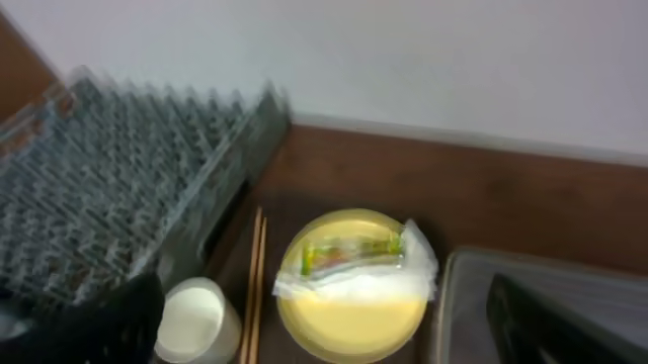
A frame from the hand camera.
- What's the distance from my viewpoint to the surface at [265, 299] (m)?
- It's 0.433 metres away.
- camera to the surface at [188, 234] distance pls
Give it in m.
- Approximately 0.444 metres.
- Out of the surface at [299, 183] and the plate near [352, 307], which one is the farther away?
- The surface at [299, 183] sits farther back.
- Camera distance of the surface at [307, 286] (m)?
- Maybe 0.429 metres.
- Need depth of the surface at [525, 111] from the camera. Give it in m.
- 0.479 metres, roughly.
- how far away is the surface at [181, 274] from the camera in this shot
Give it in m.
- About 0.439 metres from the camera.
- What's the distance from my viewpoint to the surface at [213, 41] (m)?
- 0.582 metres, roughly.
